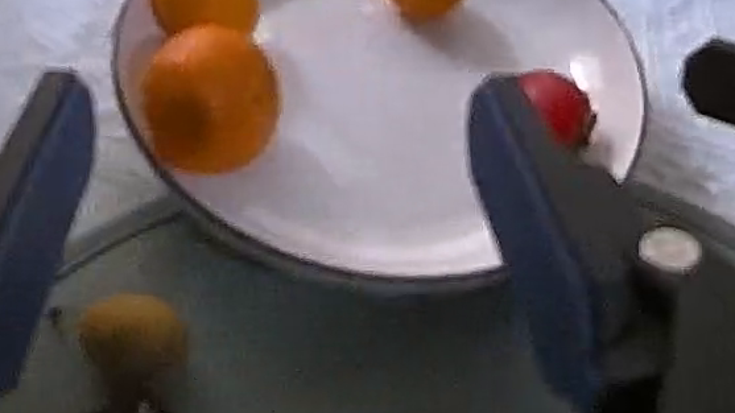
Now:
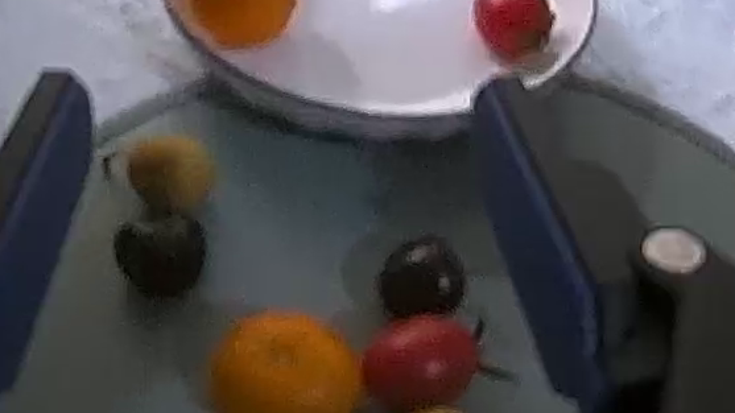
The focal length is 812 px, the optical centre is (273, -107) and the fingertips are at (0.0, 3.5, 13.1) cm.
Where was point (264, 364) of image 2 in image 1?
out of view
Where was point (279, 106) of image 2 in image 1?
[263, 256]
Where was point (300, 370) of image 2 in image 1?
out of view
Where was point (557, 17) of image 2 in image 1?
[599, 117]
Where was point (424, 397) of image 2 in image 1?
out of view
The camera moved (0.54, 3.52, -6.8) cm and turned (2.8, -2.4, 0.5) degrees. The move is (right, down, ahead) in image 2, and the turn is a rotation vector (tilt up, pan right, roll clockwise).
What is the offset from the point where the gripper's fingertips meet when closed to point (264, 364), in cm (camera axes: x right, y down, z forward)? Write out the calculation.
Same point in image 1: out of view, so can't triangulate
Estimated depth ≈ 17.8 cm
Right of the camera ≈ -0.2 cm
Down from the camera ≈ 11.8 cm
From the fingertips = (right, down, depth) − fingertips = (-0.2, 11.8, 17.8) − (0.0, 3.5, 13.1) = (-0.2, 8.3, 4.7) cm
Is that point where the fingertips would close? no
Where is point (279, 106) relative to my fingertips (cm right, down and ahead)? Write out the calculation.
Same point in image 1: (263, 256)
Lens distortion: too large to triangulate
Estimated depth ≈ 26.1 cm
Right of the camera ≈ 0.2 cm
Down from the camera ≈ 7.0 cm
From the fingertips = (right, down, depth) − fingertips = (0.2, 7.0, 26.1) − (0.0, 3.5, 13.1) = (0.2, 3.5, 13.0) cm
Is that point where the fingertips would close? no
